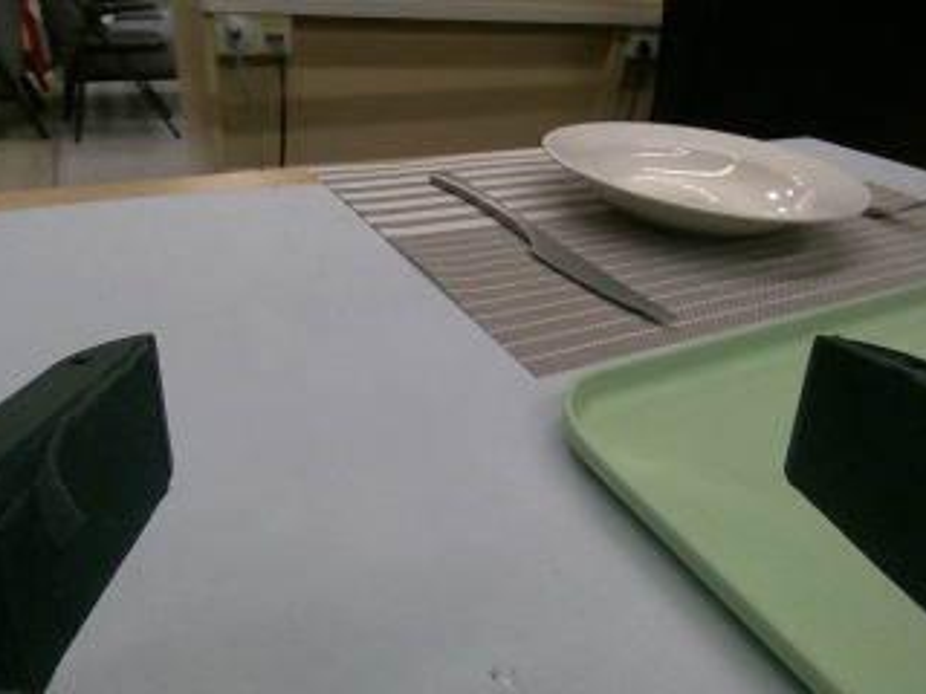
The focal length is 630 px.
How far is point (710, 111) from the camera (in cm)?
147.9
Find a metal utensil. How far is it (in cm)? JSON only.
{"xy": [548, 253], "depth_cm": 36.7}
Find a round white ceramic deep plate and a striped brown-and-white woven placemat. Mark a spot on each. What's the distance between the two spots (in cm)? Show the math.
Round white ceramic deep plate: pixel (707, 180), depth ~ 48.8 cm
Striped brown-and-white woven placemat: pixel (733, 281), depth ~ 35.6 cm
Offset in the image plane ~ 10.5 cm
Depth offset = 48.8 - 35.6 = 13.2 cm
Straight-line distance = sqrt(offset in the image plane**2 + depth offset**2) = sqrt(10.5**2 + 13.2**2) = 16.9 cm
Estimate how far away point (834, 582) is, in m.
0.18
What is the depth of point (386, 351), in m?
0.28
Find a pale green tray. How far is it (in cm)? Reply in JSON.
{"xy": [681, 414], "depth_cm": 24.4}
